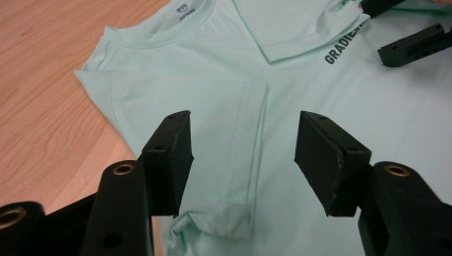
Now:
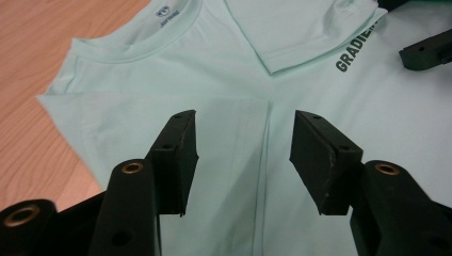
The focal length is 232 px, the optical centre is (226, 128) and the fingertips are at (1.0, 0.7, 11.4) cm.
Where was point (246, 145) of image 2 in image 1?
[246, 116]
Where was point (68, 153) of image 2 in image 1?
[99, 117]
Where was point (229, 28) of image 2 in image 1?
[237, 24]
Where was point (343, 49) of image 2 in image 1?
[332, 46]
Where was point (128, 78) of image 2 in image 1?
[150, 61]
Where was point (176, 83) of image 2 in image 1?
[189, 67]
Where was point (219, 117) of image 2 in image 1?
[224, 95]
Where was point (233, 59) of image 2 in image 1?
[239, 49]
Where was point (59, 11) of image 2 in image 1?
[92, 4]
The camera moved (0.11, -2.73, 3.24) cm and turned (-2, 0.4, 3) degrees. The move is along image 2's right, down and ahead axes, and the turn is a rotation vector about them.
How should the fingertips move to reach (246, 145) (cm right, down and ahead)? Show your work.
Match in image 1: (246, 116)
Lens distortion: small
With the camera's turn undone = (246, 116) rotated by (2, -0.4, -3) degrees = (244, 107)
Shift in y = 107 - 145 = -38 px
Pixels from centre = 107 - 128 = -21 px
Depth = (focal length · move down - pixels from centre · move ahead) / shift = (232 · (-2.73) - (-21) · 3.24) / (-38) = (-633.36 - (-68.04)) / (-38) = -565.32 / (-38) = 14.9 cm
Right of the camera = (x - centre x) · depth / focal length = (246 - 226) · 14.9 / 232 = 1.3 cm
Down from the camera = (y - centre y) · depth / focal length = (145 - 128) · 14.9 / 232 = 1.1 cm
Offset = (right, down, depth) - fingertips = (1.3, 1.1, 14.9) - (1.0, 0.7, 11.4) = (0.3, 0.4, 3.5) cm
Is that point where the fingertips would close? no
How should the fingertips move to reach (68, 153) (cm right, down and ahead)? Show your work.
Match in image 1: (99, 117)
Lens distortion: small
With the camera's turn undone = (99, 117) rotated by (2, -0.4, -3) degrees = (96, 116)
Shift in y = 116 - 153 = -37 px
Pixels from centre = 116 - 128 = -12 px
Depth = (focal length · move down - pixels from centre · move ahead) / shift = (232 · (-2.73) - (-12) · 3.24) / (-37) = (-633.36 - (-38.88)) / (-37) = -594.48 / (-37) = 16.1 cm
Right of the camera = (x - centre x) · depth / focal length = (68 - 226) · 16.1 / 232 = -11.0 cm
Down from the camera = (y - centre y) · depth / focal length = (153 - 128) · 16.1 / 232 = 1.7 cm
Offset = (right, down, depth) - fingertips = (-11.0, 1.7, 16.1) - (1.0, 0.7, 11.4) = (-12.0, 1.0, 4.7) cm
Is that point where the fingertips would close? no
